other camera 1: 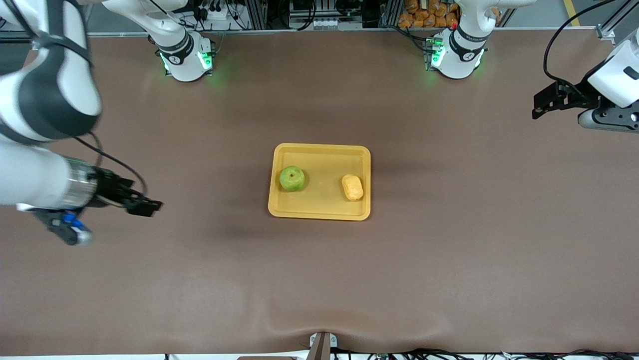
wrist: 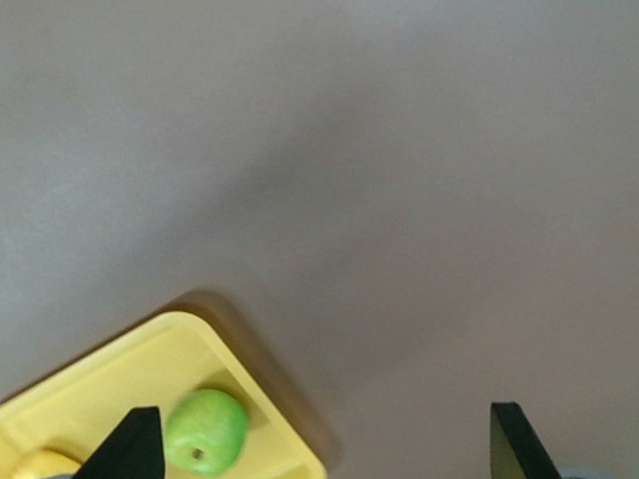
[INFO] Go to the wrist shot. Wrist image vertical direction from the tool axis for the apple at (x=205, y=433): down
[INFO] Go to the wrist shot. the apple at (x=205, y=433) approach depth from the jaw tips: 347 millimetres
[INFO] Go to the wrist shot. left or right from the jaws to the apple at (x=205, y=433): left
